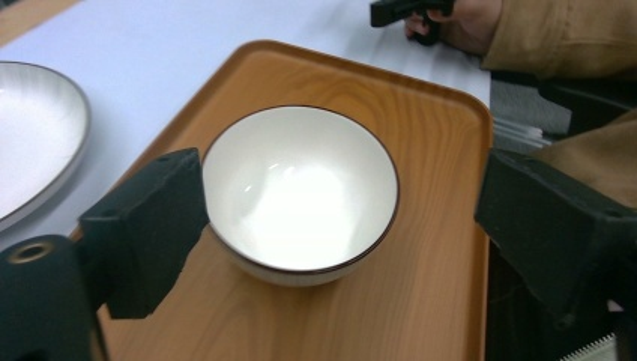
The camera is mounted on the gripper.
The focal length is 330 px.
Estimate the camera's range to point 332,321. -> 202 mm
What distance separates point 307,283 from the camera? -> 166 mm
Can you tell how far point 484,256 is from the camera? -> 227 mm
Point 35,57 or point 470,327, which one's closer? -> Point 470,327
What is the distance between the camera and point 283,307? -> 205 mm
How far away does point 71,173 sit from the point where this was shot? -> 231 mm
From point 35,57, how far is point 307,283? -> 376 mm
